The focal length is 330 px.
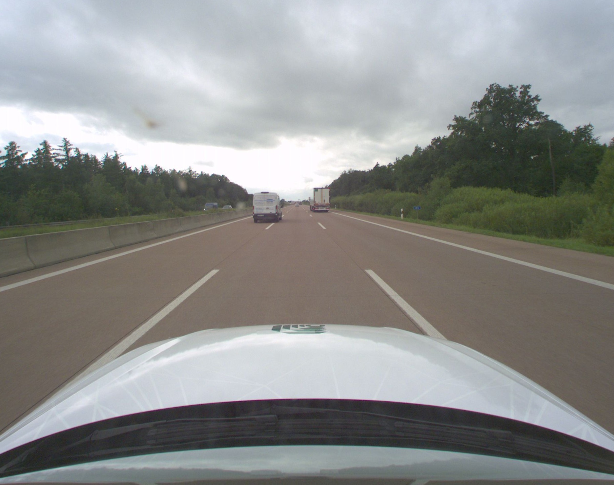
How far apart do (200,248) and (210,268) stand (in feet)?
12.3

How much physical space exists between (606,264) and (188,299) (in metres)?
9.24

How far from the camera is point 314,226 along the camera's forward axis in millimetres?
21051

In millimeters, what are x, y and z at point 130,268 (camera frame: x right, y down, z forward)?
(-4310, 593, 7901)

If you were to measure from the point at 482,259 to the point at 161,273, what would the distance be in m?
7.87

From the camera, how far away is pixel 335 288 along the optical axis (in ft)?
19.6

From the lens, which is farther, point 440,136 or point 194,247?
point 440,136

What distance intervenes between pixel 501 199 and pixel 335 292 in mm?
28670

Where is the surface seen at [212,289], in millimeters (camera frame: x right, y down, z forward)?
(-1687, 805, 5862)

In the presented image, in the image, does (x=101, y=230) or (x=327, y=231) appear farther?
(x=327, y=231)

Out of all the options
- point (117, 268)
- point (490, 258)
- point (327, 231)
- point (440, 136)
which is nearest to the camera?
point (117, 268)

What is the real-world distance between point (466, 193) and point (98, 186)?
67406mm

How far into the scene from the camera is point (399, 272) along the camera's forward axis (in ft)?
23.7

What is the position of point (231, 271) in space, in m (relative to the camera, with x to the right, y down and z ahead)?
(-1.74, 0.62, 7.49)

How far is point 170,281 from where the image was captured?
648 cm

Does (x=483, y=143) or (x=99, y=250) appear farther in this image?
(x=483, y=143)

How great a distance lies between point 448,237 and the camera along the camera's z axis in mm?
13737

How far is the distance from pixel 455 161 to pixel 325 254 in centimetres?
6633

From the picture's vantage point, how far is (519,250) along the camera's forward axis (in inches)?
398

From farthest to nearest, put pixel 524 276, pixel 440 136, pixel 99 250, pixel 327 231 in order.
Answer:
pixel 440 136, pixel 327 231, pixel 99 250, pixel 524 276

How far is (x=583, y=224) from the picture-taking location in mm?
15298

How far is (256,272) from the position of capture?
7316 mm

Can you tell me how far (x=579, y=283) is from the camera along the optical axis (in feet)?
20.3
